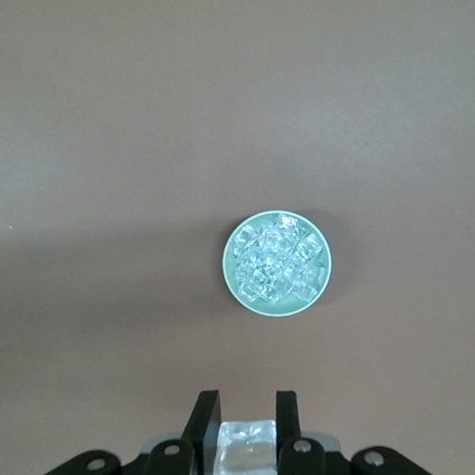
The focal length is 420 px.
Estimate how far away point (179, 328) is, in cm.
59.7
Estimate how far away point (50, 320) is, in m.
0.599
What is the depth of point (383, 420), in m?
0.621
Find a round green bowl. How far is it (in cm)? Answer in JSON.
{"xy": [290, 305], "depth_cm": 54.0}
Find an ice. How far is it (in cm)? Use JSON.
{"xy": [246, 444], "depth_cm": 14.4}
